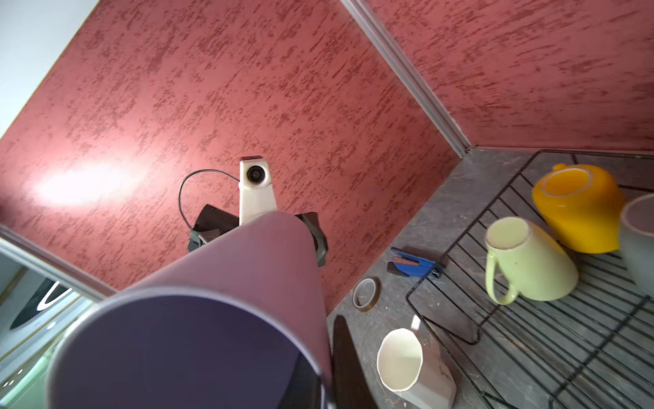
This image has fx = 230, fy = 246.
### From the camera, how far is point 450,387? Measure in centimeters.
35.4cm

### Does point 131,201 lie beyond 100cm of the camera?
nope

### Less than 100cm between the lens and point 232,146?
yep

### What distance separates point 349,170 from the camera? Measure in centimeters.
71.9cm

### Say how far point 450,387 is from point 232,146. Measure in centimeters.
67.5cm

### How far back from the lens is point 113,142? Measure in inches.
23.3in

